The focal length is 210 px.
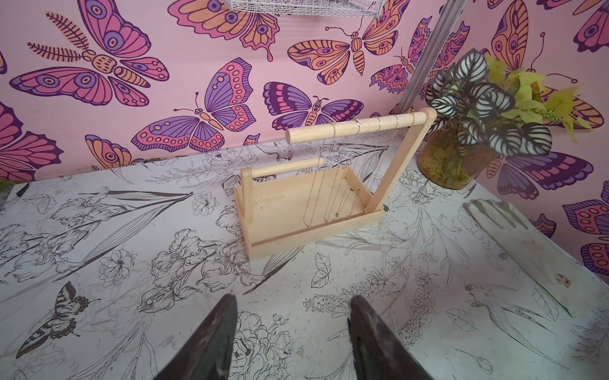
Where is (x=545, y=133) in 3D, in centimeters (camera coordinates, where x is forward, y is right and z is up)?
(37.9, 44.6, 8.8)

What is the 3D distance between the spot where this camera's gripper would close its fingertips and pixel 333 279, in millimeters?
327

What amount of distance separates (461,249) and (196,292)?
1.790ft

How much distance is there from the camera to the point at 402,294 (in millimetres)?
391

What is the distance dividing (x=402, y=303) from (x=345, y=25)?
61.7cm

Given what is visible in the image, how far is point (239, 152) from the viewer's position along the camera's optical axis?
23.62 inches

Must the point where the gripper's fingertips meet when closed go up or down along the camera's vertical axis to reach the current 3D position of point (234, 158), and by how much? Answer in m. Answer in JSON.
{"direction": "up", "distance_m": 0.121}

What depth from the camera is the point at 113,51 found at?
40.7cm

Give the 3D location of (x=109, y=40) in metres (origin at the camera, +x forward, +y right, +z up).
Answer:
(0.396, -0.344, 0.254)

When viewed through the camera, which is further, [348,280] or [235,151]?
[235,151]

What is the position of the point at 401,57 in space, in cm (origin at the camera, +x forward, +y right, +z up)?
(69.3, 34.8, 39.1)

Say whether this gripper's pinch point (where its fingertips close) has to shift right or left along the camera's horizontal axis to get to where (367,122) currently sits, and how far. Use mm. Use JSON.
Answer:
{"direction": "right", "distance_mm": 98}

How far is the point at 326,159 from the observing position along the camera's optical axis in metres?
0.629

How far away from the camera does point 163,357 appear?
293mm

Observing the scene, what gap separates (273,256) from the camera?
0.411 meters

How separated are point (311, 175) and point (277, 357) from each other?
34.7 centimetres

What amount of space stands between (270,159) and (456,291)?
0.495 meters

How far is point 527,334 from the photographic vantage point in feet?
1.218

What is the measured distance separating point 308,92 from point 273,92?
110mm

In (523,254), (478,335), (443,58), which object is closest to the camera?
(478,335)

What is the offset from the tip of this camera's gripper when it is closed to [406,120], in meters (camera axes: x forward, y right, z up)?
(0.216, 0.163, 0.140)

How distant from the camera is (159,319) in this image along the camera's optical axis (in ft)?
1.055

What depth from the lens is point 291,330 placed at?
0.333 metres

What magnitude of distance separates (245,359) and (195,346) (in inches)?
11.98

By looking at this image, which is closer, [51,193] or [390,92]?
[51,193]

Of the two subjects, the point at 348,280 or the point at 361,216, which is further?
the point at 361,216

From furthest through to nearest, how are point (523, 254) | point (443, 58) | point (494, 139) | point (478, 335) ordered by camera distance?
point (443, 58) > point (523, 254) > point (494, 139) > point (478, 335)
